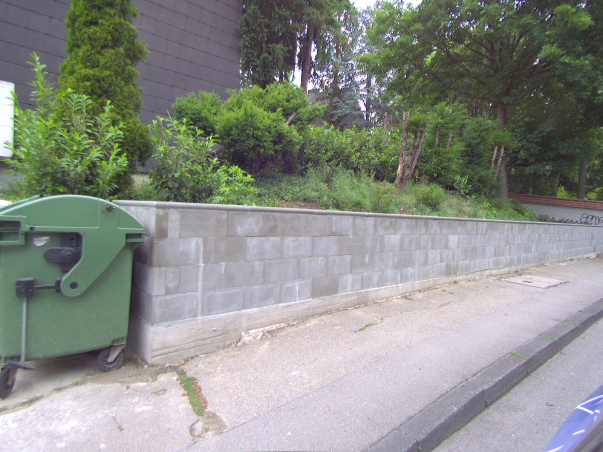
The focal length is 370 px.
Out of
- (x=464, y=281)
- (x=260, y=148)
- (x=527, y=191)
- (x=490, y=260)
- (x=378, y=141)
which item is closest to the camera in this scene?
(x=260, y=148)

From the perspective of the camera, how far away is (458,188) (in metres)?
13.1

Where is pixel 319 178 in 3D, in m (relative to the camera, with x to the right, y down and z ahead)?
(0.42, -1.09, 8.87)

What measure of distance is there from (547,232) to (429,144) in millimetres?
4241

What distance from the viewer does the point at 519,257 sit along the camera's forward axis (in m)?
9.48

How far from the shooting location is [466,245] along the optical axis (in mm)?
7453

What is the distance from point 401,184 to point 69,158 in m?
8.74

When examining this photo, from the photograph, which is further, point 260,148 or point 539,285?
point 539,285

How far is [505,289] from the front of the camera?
6.85m

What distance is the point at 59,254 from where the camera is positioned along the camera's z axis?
270 cm

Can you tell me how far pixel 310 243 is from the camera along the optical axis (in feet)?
15.0

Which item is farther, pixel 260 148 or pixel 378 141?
pixel 378 141

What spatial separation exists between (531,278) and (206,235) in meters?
7.55

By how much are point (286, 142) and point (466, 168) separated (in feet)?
29.5

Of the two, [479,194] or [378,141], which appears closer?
[378,141]

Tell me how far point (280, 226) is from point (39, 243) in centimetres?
228

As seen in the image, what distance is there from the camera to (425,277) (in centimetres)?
642

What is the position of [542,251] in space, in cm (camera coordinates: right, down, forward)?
(672, 68, 1070)

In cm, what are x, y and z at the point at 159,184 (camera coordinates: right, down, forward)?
(-195, -55, 508)

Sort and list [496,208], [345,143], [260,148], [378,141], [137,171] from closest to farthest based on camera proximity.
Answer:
[137,171] → [260,148] → [345,143] → [378,141] → [496,208]

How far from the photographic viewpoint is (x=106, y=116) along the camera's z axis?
4.58m

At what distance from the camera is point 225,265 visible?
12.3ft

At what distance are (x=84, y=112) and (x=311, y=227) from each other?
3104mm
